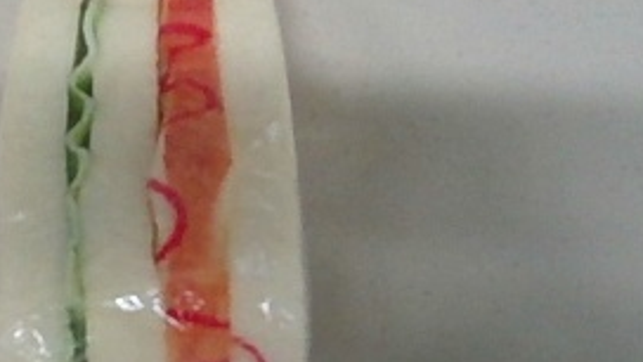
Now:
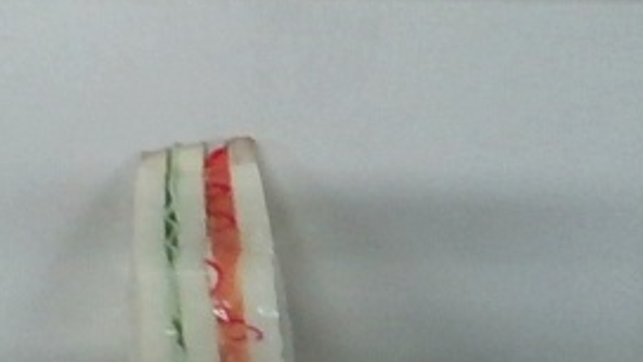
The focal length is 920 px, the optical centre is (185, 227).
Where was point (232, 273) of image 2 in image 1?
[208, 213]
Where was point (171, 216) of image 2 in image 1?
[84, 86]
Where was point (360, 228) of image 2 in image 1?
[463, 134]
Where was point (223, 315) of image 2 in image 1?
[181, 309]
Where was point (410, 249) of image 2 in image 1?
[554, 180]
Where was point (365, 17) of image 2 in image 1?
out of view
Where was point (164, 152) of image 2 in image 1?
out of view
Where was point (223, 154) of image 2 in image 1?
out of view
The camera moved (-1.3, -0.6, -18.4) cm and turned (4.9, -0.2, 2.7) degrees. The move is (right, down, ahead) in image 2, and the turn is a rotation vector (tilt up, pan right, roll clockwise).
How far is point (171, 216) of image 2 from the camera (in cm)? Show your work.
Same point in image 1: (84, 86)
Lens distortion: small
Corrected for the turn = (84, 86) rotated by (-4.9, 0.2, -2.7) degrees = (84, 170)
Disparity in x = 84 − 171 = -87 px
Pixels from centre = 84 − 185 = -101 px
Depth = (focal length × move right − pixels from centre × move ahead) ÷ disparity = (920 × (-1.3) − (-101) × (-18.4)) ÷ (-87) = (-1196 − 1858.4) ÷ (-87) = -3054.4 ÷ (-87) = 35.1 cm
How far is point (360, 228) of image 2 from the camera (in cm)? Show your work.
Same point in image 1: (463, 134)
Lens distortion: small
Corrected for the turn = (463, 134) rotated by (-4.9, 0.2, -2.7) degrees = (462, 200)
Disparity in x = 462 − 360 = 102 px
Pixels from centre = 462 − 185 = 277 px
Depth = (focal length × move right − pixels from centre × move ahead) ÷ disparity = (920 × (-1.3) − 277 × (-18.4)) ÷ 102 = (-1196 − (-5096.8)) ÷ 102 = 3900.8 ÷ 102 = 38.2 cm
